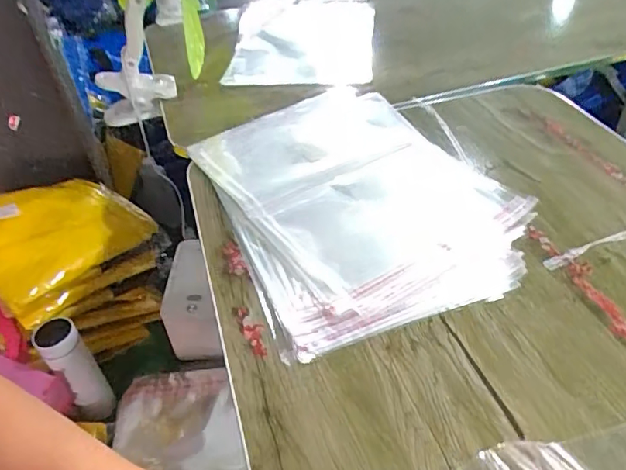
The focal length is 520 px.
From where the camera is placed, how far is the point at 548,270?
566mm

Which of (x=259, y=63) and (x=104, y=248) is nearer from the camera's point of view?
(x=104, y=248)

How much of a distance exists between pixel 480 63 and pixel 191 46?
58.3 centimetres

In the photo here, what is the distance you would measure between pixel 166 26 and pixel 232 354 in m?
0.862

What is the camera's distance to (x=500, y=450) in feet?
1.281

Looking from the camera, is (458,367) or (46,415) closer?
(46,415)

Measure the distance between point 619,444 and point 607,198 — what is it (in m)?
0.347

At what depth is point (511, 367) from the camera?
0.475m

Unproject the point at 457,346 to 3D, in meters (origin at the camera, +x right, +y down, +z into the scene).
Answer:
(0.138, 0.106, 0.498)

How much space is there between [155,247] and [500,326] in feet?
2.143

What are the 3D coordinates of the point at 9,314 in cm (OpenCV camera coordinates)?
(-47.1, 12.3, 80.9)

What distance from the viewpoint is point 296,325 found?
51.9 cm

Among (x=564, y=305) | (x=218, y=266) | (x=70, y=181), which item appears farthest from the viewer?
(x=70, y=181)

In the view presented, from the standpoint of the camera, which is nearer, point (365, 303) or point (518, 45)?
point (365, 303)

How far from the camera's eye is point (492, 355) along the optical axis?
1.596ft

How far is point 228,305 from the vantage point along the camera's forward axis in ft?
1.786

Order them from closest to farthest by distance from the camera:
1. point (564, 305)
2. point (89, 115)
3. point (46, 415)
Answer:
point (46, 415) < point (564, 305) < point (89, 115)

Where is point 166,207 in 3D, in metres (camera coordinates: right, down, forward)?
(-0.353, -0.066, 1.251)

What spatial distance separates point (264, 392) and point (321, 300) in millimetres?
112

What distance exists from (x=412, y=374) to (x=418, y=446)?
0.069 m

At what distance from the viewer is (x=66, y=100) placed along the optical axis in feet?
2.909

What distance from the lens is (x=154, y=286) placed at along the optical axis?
40.66 inches

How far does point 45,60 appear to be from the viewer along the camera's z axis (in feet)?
2.725
